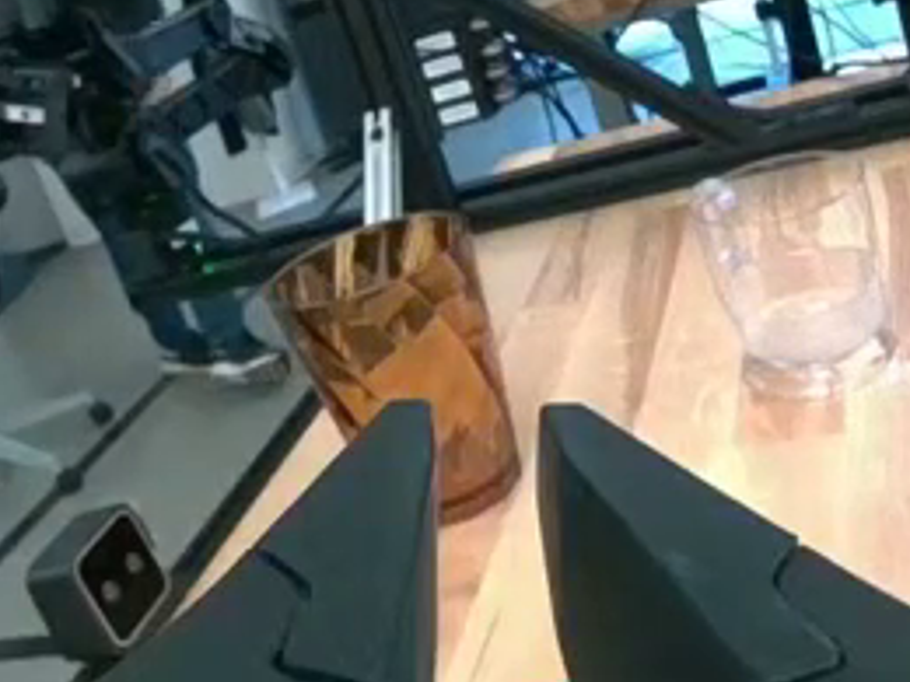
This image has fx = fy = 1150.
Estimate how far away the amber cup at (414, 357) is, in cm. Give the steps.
True size ≈ 13.1 cm
Edges: (354, 237), (489, 506)
Apparent size = √((489 - 354)² + (506 - 237)²) = 301 px
Depth = focal length × true size / apparent size = 1150 × 13.1 / 301 = 50.0 cm
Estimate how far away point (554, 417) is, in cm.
10.7
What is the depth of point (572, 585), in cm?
9.6
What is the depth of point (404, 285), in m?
0.46
